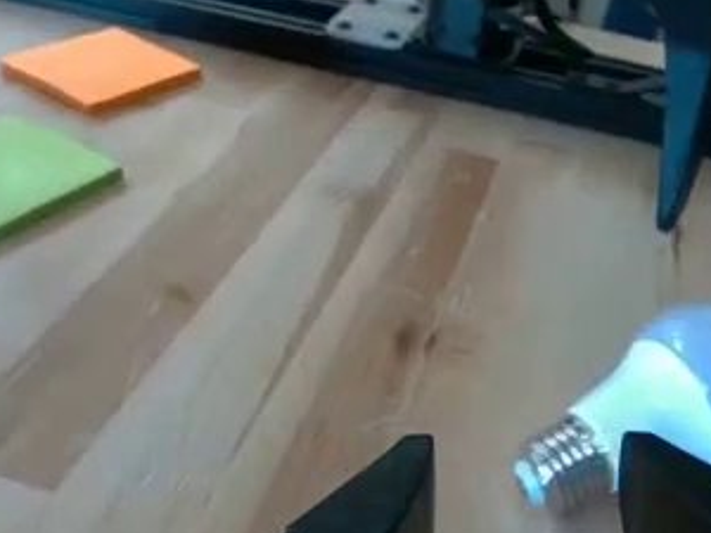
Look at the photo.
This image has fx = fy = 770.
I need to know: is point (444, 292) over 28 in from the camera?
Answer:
no
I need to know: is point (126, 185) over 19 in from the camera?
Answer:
no
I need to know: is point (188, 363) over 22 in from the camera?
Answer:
no
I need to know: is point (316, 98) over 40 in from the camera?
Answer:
no
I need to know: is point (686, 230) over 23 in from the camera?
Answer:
no
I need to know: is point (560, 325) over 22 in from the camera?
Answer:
no
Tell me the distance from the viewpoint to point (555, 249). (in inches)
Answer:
Around 13.9 in.
